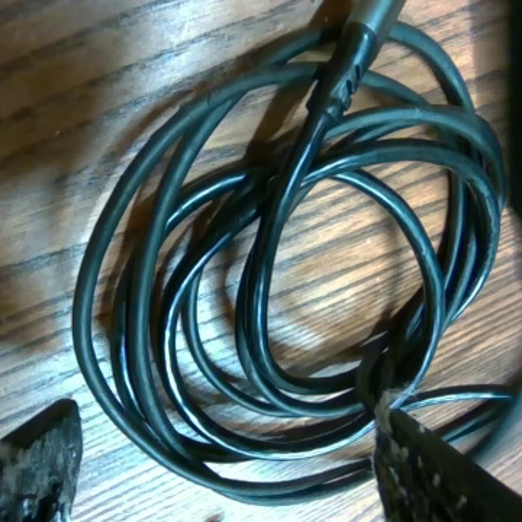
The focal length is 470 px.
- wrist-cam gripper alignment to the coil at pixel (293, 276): right 0.016 metres / up 0.015 metres
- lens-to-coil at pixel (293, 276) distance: 0.122 metres
